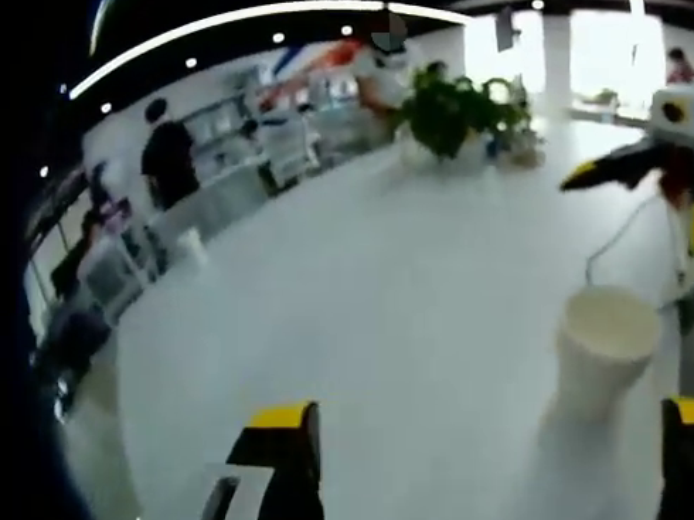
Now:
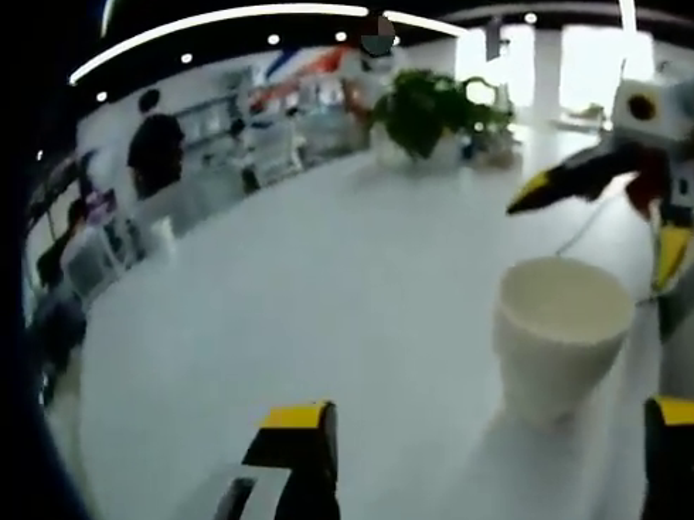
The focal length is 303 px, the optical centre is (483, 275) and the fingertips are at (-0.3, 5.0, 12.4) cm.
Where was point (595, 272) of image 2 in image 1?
[627, 301]
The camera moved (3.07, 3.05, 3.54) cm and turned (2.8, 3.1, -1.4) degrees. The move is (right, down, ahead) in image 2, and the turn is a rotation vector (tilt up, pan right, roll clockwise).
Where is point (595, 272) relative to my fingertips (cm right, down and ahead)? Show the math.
In image 1: (627, 301)
Lens distortion: small
With the camera's turn undone = (627, 301) rotated by (-2.8, -3.1, 1.4) degrees = (607, 318)
Disparity in y = 318 - 272 = 46 px
Pixels from centre = 318 - 275 = 43 px
Depth = (focal length * move down - pixels from centre * move ahead) / disparity = (303 * 3.05 - 43 * 3.54) / 46 = (924.15 - 152.22) / 46 = 771.93 / 46 = 16.8 cm
Right of the camera ~ 6.5 cm
Down from the camera ~ -0.2 cm
Offset = (right, down, depth) - fingertips = (6.5, -0.2, 16.8) - (-0.3, 5.0, 12.4) = (6.8, -5.2, 4.4) cm
Between the fingers? no
